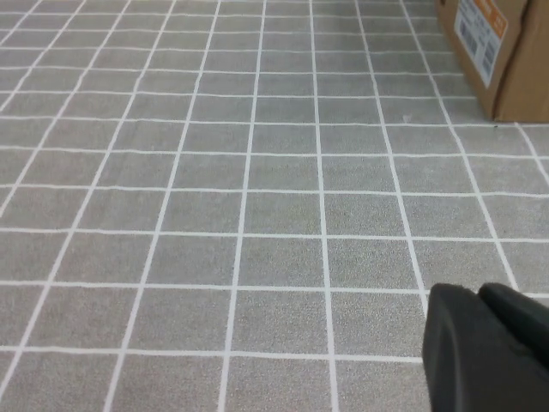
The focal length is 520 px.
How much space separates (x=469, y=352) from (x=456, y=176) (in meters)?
0.28

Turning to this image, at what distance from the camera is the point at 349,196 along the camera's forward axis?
32.6cm

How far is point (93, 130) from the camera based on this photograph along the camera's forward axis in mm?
382

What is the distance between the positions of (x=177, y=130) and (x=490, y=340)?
1.067ft

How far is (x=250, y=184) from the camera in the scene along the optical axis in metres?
0.34

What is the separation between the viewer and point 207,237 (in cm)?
30.1

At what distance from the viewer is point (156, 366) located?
0.787 ft

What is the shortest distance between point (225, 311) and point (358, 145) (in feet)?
0.55

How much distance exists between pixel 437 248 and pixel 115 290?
177 millimetres

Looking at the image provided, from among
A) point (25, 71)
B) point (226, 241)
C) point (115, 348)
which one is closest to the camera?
point (115, 348)

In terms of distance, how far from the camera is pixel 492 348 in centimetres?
8.2

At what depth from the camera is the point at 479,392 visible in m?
0.07

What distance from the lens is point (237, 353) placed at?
0.24 m

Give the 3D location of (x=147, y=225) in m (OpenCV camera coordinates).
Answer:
(-0.074, 0.005, 0.309)

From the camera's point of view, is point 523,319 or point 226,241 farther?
point 226,241

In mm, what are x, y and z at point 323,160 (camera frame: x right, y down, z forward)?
(36, -39, 354)

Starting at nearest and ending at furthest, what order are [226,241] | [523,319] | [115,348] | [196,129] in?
[523,319] < [115,348] < [226,241] < [196,129]

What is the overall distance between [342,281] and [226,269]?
0.207ft

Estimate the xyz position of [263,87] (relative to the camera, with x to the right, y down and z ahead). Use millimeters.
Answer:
(-6, -106, 427)

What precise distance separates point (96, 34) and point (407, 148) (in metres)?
0.32

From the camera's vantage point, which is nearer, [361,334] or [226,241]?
[361,334]

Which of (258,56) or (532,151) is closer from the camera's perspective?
(532,151)

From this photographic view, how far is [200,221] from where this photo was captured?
310 millimetres
